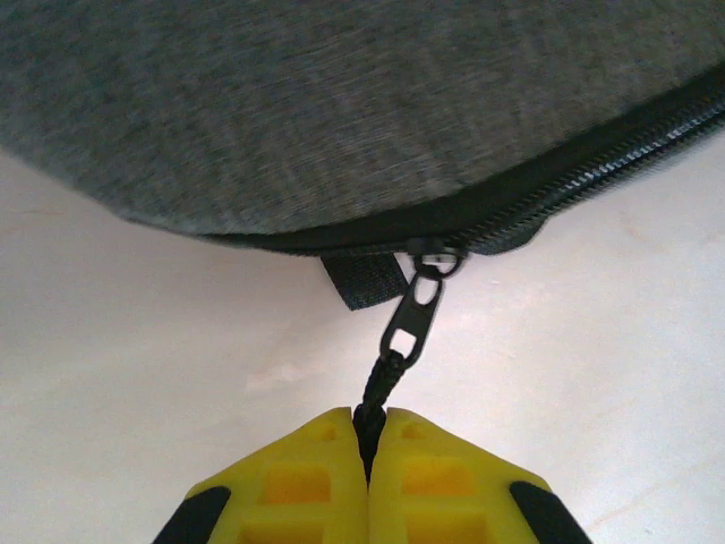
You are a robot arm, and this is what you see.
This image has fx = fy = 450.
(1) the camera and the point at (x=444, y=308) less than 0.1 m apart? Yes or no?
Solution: No.
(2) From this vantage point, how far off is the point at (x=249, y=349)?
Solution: I'd estimate 0.167 m.
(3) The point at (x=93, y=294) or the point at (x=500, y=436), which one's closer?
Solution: The point at (x=93, y=294), by the look of it.
